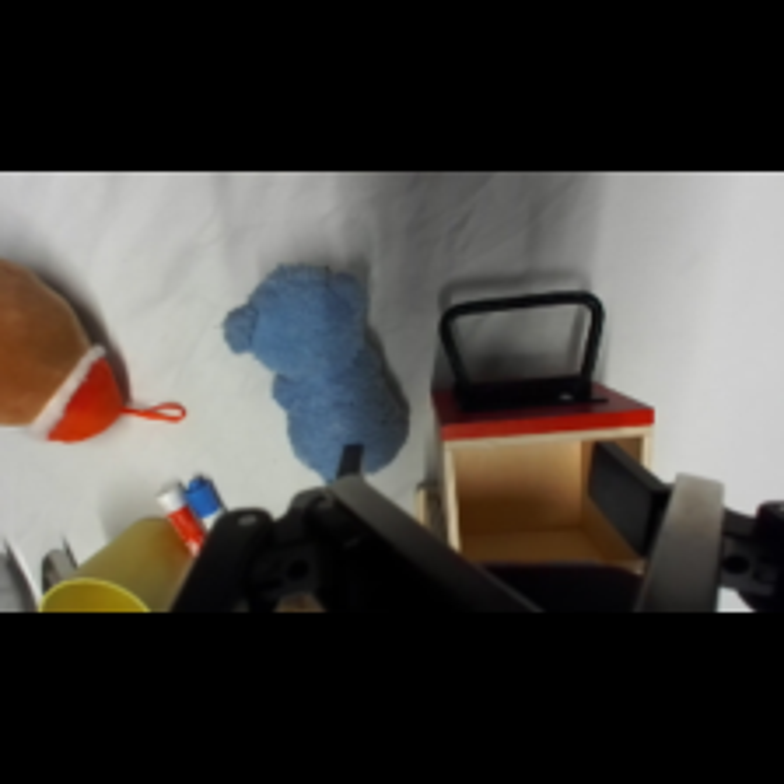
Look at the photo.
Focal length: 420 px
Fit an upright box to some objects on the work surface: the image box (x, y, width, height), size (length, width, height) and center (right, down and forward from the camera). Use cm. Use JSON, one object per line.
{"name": "blue plush toy", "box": [224, 266, 186, 214], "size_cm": [13.5, 7.5, 7.6], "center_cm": [-4.0, -1.1, 27.2]}

